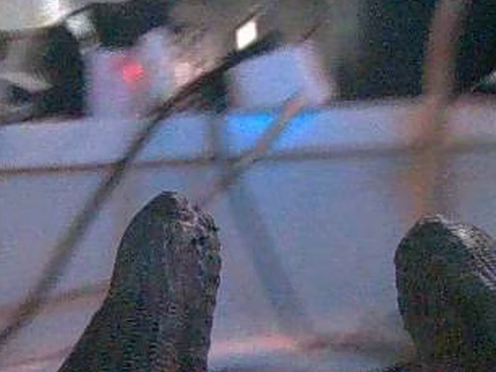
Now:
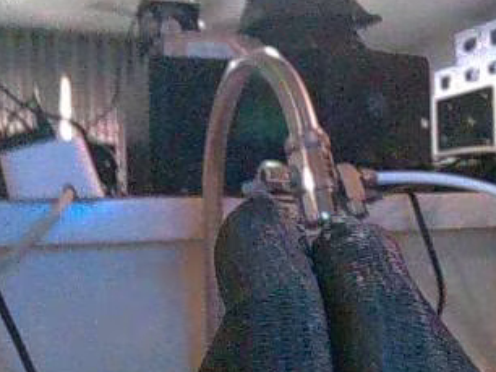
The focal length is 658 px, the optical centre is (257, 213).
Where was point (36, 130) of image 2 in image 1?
[260, 43]
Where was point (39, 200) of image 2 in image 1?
[267, 109]
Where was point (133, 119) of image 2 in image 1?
[340, 33]
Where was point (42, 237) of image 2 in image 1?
[272, 145]
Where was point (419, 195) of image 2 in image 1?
out of view
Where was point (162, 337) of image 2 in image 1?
[385, 244]
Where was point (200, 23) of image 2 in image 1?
out of view
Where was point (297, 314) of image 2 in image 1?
on the gripper
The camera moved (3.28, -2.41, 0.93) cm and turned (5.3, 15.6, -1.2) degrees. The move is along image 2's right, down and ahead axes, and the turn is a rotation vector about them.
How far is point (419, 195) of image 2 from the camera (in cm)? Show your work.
In image 1: out of view, so can't triangulate
Depth by eye ≈ 63.1 cm
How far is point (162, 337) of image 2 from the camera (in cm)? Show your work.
In image 1: (385, 244)
Lens distortion: small
Without the rotation = (385, 244) rotated by (-5.3, -15.6, 1.2) degrees = (203, 306)
Parallax in x = 203 - 162 = 41 px
Pixels from centre = 203 - 257 = -54 px
Depth = (focal length * move right - pixels from centre * move ahead) / parallax = (658 * 3.28 - (-54) * 0.93) / 41 = (2158.24 - (-50.22)) / 41 = 2208.46 / 41 = 53.9 cm
